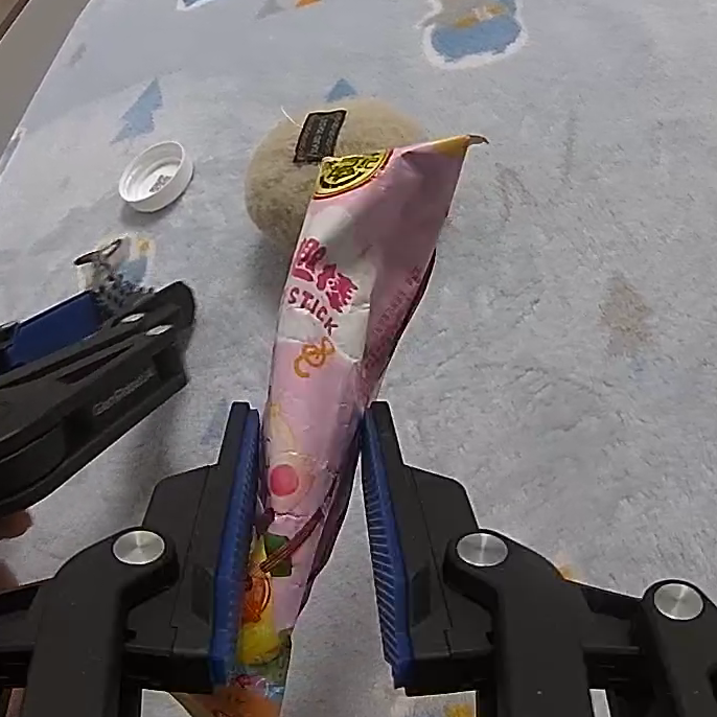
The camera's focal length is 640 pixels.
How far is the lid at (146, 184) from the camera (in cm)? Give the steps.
Actual span ≈ 4.1 cm
Opposite edges: (122, 201), (187, 158)
Span in the image = √((187 − 122)² + (201 − 158)²) = 78 px
Depth = focal length × actual span ÷ span in the image = 640 × 4.1 ÷ 78 = 33.6 cm
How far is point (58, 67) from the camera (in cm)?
47.7
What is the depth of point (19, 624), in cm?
6.6
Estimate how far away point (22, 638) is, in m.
0.063
